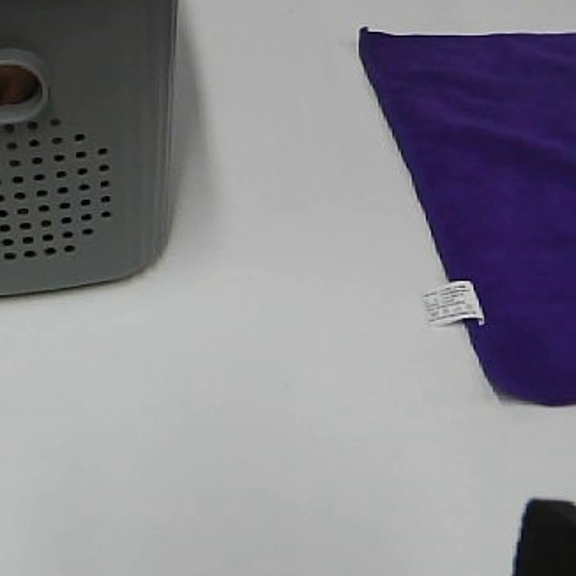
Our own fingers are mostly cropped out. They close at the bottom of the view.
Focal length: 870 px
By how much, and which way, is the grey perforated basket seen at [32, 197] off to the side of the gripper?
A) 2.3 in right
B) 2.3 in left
B)
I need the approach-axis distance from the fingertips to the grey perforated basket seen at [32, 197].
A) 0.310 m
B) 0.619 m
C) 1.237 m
A)
